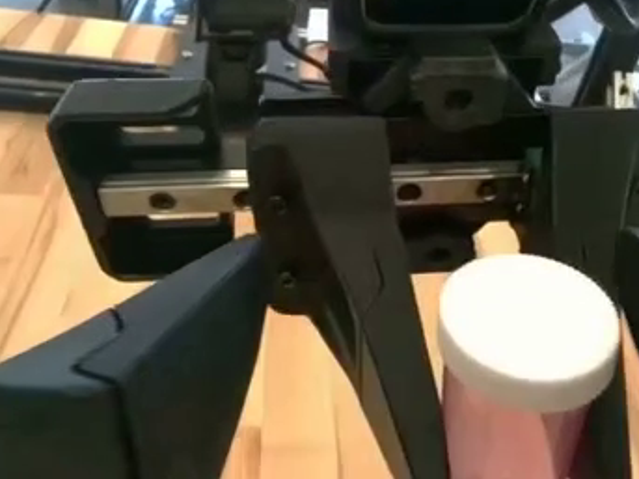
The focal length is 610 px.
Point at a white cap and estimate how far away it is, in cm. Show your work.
Pixel: (526, 314)
Endpoints: (440, 333), (619, 333)
Size in pixels = 619 - 440 = 179 px
Real size ≈ 2.5 cm
Depth = focal length · real size / size in pixels = 610 · 2.5 / 179 = 8.5 cm
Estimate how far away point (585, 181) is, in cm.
12.9
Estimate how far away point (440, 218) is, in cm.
16.1
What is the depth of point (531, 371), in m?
0.078
